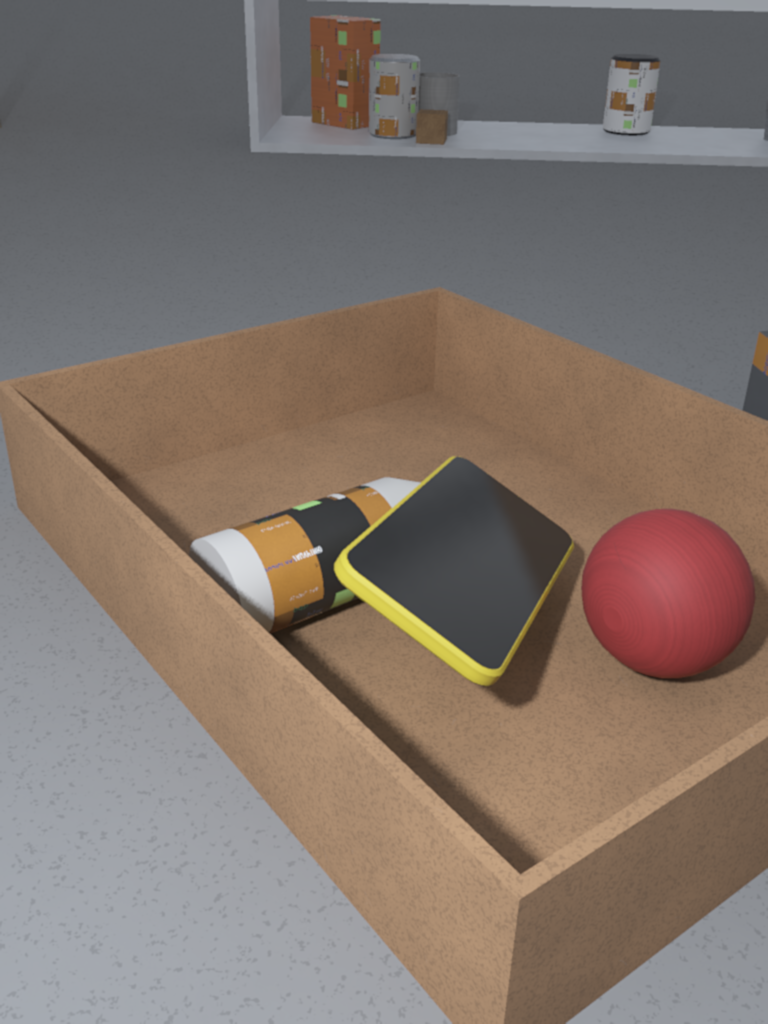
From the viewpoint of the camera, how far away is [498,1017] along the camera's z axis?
0.921ft

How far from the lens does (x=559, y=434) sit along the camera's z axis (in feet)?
2.051

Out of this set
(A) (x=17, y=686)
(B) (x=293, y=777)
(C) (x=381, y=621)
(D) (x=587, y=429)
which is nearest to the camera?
(B) (x=293, y=777)

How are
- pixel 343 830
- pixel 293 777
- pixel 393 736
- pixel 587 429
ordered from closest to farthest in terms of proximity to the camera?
1. pixel 343 830
2. pixel 293 777
3. pixel 393 736
4. pixel 587 429

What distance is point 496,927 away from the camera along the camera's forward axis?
267 millimetres

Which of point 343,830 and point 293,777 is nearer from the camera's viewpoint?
point 343,830

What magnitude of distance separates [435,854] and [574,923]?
4.2 cm

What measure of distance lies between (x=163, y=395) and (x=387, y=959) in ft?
1.185

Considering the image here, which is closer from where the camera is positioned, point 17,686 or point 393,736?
point 393,736

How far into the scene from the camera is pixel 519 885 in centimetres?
25.8

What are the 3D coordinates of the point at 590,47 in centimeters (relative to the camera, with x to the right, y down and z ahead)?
(59.0, -132.7, 289.9)

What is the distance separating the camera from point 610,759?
1.312ft

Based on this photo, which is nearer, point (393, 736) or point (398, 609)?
point (398, 609)

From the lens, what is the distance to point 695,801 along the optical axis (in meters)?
0.295

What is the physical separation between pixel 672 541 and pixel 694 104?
1816 mm

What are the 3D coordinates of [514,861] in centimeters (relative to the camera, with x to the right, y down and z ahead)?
(4.6, 12.2, 35.5)

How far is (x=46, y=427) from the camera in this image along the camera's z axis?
19.10 inches

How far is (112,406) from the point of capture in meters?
0.571

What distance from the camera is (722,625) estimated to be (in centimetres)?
40.6

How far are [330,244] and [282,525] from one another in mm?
662

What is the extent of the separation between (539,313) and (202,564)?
1.678 feet

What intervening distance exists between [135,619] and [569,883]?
0.807 feet

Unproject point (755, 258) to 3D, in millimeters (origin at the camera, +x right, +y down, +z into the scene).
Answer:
(379, -259, 1036)
